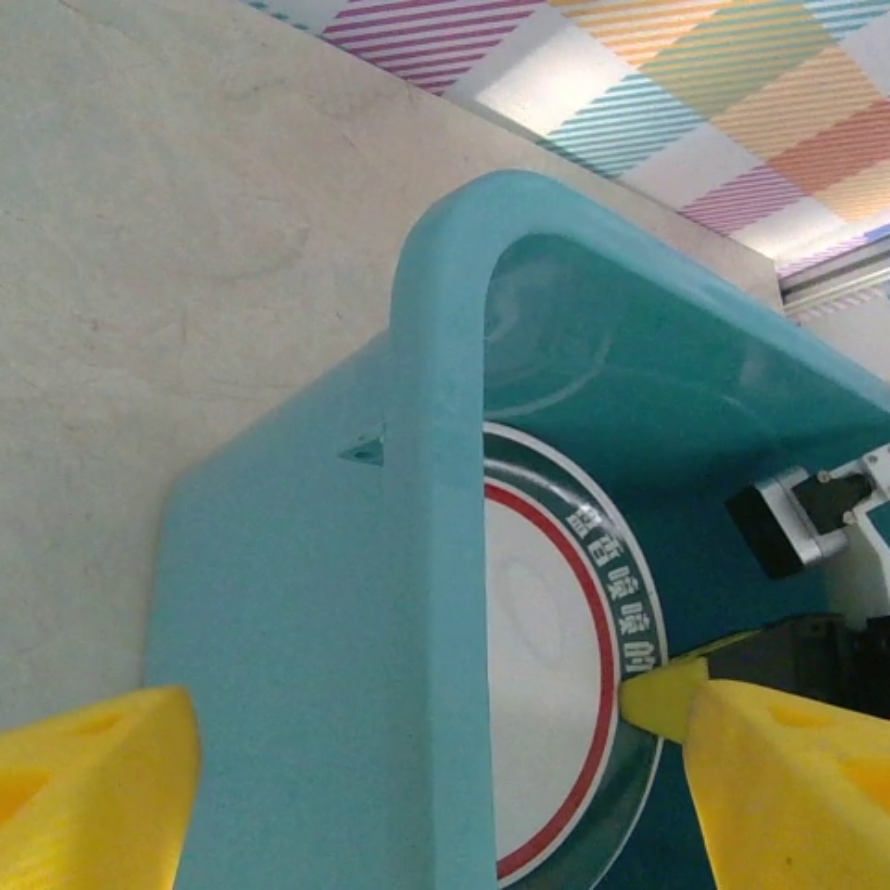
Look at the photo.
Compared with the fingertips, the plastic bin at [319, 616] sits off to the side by 2.7 cm to the left.
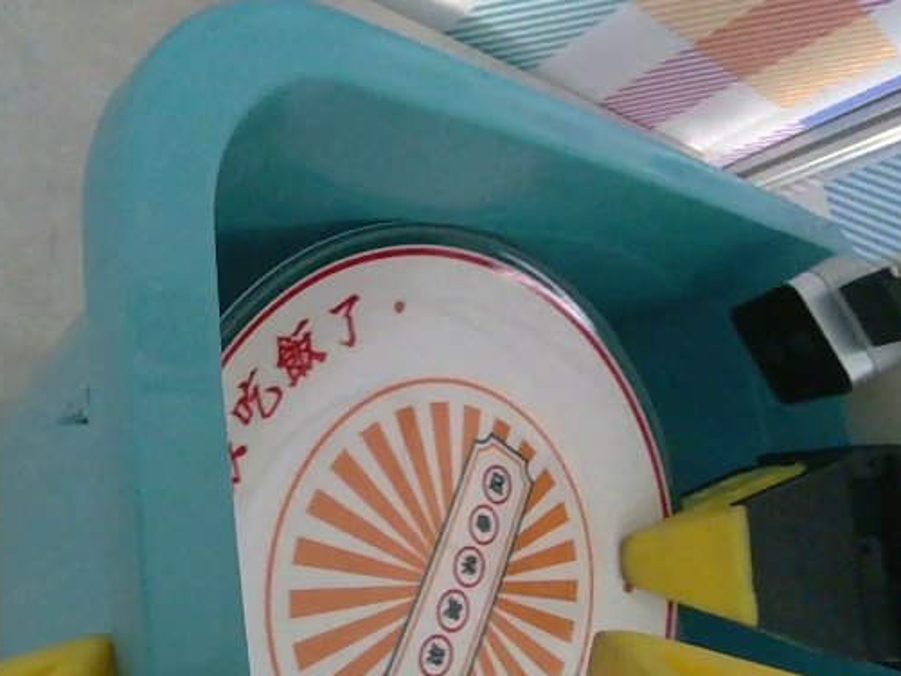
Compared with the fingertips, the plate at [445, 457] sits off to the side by 2.4 cm to the right.
